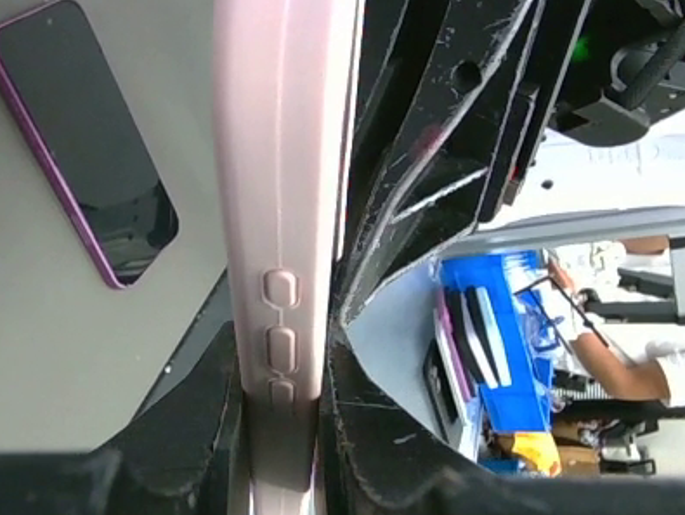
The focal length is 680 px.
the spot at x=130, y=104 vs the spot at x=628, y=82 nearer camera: the spot at x=628, y=82
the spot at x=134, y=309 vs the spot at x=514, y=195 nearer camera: the spot at x=514, y=195
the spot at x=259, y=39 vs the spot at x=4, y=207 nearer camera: the spot at x=259, y=39
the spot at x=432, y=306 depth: 0.888 metres
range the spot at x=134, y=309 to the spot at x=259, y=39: 0.324 metres
